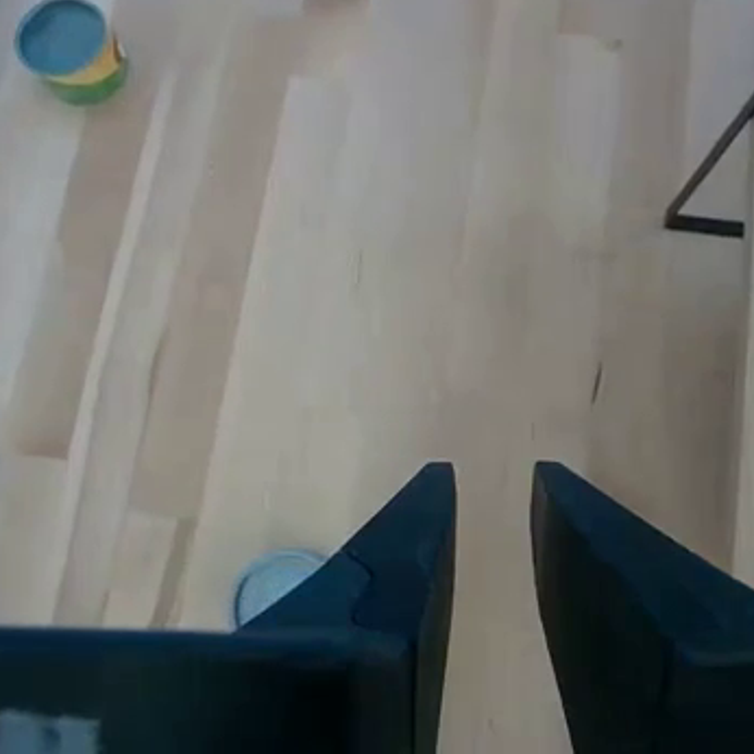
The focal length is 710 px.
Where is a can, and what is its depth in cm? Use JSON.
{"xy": [64, 38], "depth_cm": 48.8}
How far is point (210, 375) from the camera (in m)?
0.464
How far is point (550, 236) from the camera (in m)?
0.477
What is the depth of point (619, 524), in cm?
8.2
